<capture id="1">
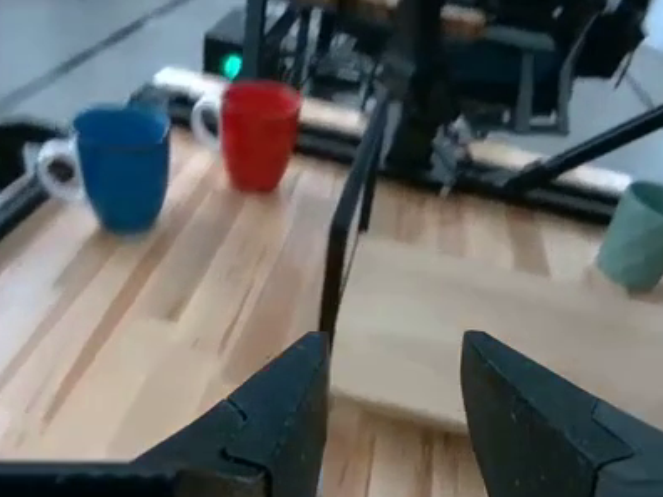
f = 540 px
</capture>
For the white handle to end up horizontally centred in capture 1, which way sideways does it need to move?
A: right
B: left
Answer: A
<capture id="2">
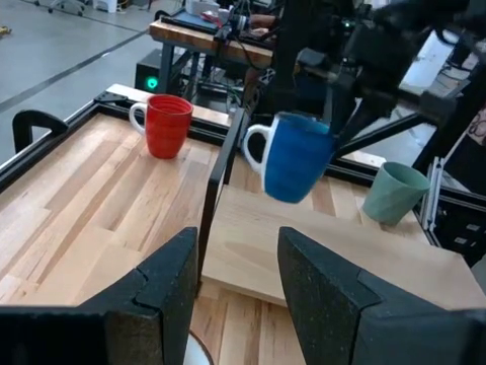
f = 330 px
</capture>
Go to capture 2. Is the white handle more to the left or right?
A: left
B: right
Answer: A
